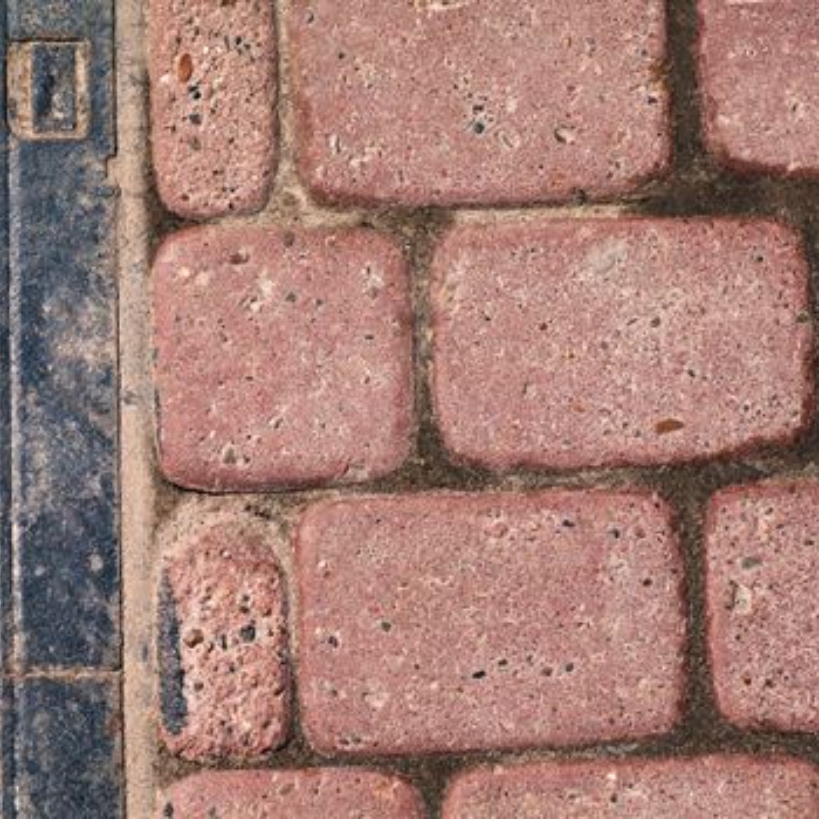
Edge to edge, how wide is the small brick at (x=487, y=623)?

roughly 11.3 cm

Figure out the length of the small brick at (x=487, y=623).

17.2 cm, roughly.

